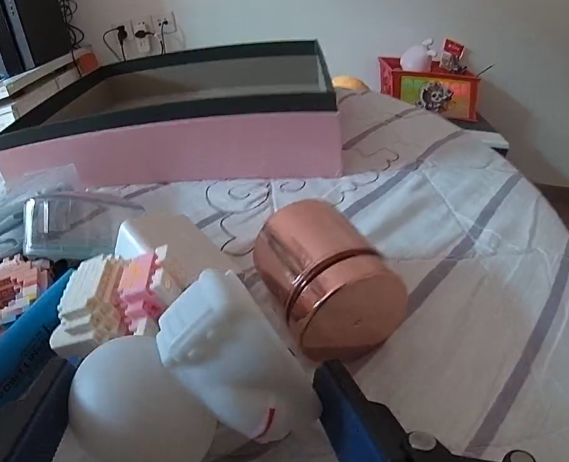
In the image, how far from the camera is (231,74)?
0.44 meters

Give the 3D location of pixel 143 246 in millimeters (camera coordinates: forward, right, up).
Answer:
(143, -54, -6)

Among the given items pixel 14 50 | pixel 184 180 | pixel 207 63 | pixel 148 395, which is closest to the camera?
pixel 148 395

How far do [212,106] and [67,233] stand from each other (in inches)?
4.78

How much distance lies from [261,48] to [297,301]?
384 millimetres

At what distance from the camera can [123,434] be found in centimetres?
7.9

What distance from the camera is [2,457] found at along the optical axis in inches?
1.99

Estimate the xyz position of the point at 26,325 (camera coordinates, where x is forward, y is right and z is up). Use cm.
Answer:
(12.9, -10.4, -3.8)

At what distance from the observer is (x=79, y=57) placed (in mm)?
1207

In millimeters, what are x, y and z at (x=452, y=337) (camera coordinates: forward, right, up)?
(148, 73, -42)

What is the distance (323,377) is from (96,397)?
0.202 feet

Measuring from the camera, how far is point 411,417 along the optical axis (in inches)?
4.75

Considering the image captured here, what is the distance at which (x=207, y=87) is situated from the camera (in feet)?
1.48

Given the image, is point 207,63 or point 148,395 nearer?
point 148,395

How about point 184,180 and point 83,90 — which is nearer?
point 184,180

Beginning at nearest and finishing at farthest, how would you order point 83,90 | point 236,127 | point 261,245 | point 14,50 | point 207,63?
point 261,245
point 236,127
point 83,90
point 207,63
point 14,50

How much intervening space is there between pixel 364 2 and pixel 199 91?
3.487ft

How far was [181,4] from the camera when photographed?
1210 mm

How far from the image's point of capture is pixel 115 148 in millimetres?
256

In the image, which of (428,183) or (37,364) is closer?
(37,364)

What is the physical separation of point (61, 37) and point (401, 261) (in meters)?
1.49

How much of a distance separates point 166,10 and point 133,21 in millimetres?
138

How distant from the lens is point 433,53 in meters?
1.16
